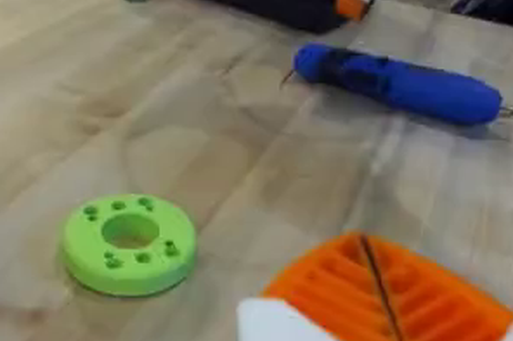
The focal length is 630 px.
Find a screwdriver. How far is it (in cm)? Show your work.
Location: (441, 94)
Edges: (400, 108), (410, 64)
Size in the image = √((410 - 400)² + (108 - 64)²) = 45 px
Physical size ≈ 4.3 cm
Distance from the camera = focal length · physical size / size in the image = 630 · 4.3 / 45 = 60.2 cm
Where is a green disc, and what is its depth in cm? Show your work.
Location: (129, 246)
Edges: (63, 244), (194, 244)
Size in the image = 194 - 63 = 131 px
Physical size ≈ 8.4 cm
Distance from the camera = focal length · physical size / size in the image = 630 · 8.4 / 131 = 40.4 cm
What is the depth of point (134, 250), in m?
0.402
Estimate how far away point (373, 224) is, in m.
0.481
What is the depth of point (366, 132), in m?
0.596
